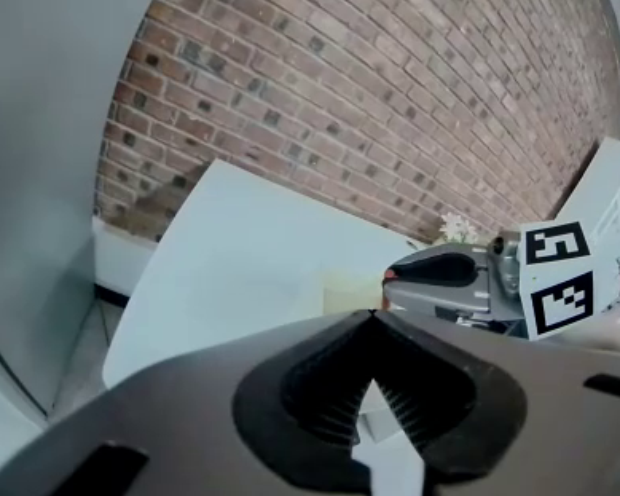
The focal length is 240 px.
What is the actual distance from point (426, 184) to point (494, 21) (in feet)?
2.204

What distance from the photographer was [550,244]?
0.132 metres

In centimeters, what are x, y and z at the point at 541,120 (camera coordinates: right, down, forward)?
(104.0, -54.5, 66.0)

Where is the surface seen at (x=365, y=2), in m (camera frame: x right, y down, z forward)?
(0.107, -0.643, 0.418)

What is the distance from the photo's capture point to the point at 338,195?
2.610 ft

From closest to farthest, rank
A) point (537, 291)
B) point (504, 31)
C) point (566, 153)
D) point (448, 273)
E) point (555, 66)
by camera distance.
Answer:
point (537, 291), point (448, 273), point (504, 31), point (555, 66), point (566, 153)

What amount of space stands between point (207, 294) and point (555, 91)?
1462 millimetres

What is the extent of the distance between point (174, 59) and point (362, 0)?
0.526 metres

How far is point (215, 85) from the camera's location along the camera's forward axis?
54.6cm

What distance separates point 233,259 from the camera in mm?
417

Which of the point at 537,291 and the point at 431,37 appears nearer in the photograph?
the point at 537,291

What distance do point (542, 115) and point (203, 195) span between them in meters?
1.357

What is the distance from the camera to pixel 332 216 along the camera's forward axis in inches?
29.84

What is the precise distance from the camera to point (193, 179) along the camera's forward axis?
705 millimetres

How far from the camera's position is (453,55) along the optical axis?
1.655 ft

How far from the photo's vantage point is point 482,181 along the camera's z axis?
83.4 cm

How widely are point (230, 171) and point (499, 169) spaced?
1075mm

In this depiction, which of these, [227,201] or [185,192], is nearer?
[227,201]

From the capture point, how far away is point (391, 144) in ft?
2.281

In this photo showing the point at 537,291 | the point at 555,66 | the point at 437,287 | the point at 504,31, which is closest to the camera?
the point at 537,291

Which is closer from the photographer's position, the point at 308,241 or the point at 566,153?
the point at 308,241

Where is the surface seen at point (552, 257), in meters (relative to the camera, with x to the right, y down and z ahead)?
(0.175, 0.018, 0.124)

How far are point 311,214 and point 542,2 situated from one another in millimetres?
1248
